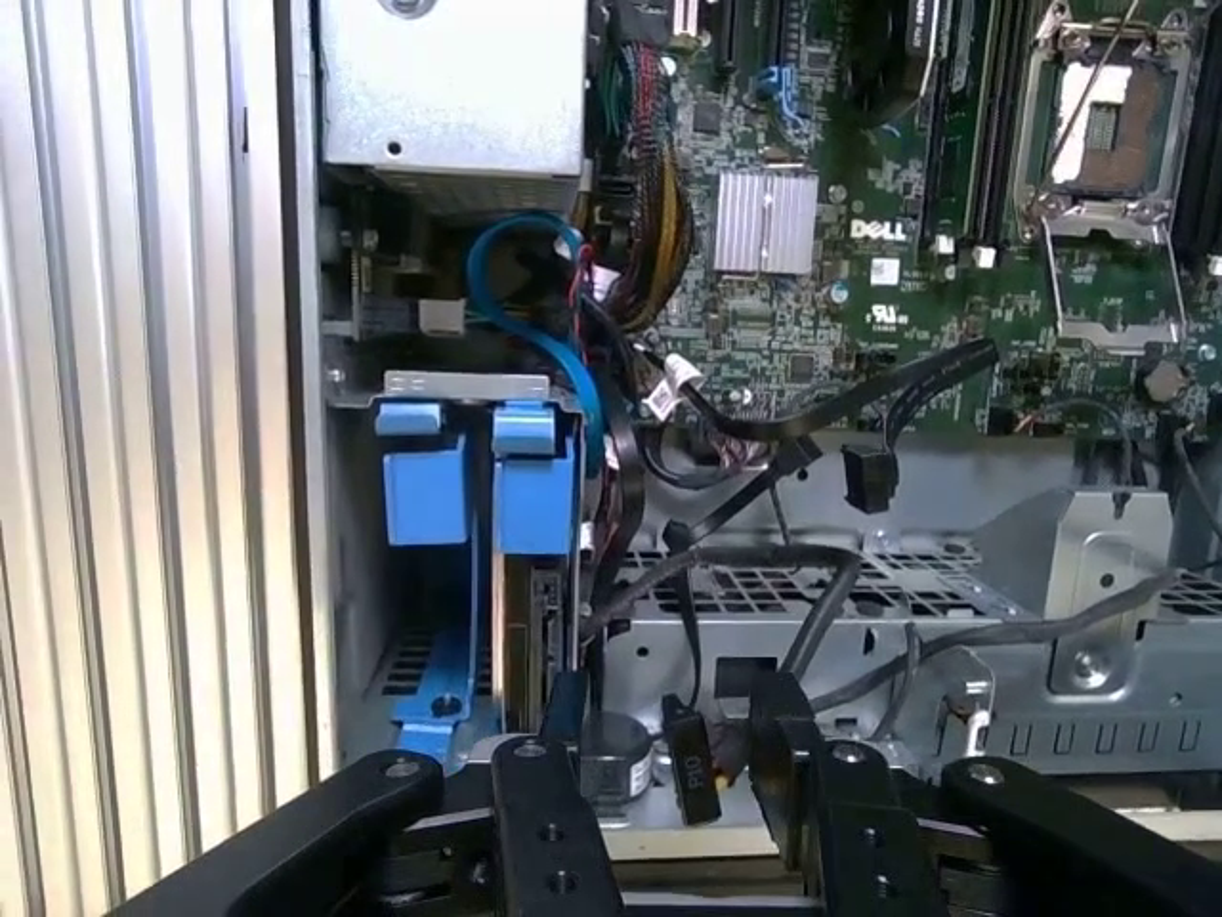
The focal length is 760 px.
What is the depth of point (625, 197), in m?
0.321
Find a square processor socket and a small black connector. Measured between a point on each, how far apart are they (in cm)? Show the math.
Square processor socket: pixel (1096, 170), depth: about 34.1 cm
Small black connector: pixel (871, 469), depth: about 16.7 cm
Gap across the image: about 21.3 cm
Depth gap = 34.1 - 16.7 = 17.4 cm
Total distance = sqrt(gap across the image^2 + depth gap^2) = sqrt(21.3^2 + 17.4^2) = 27.5 cm
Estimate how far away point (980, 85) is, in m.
0.304
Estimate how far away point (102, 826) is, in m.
0.381
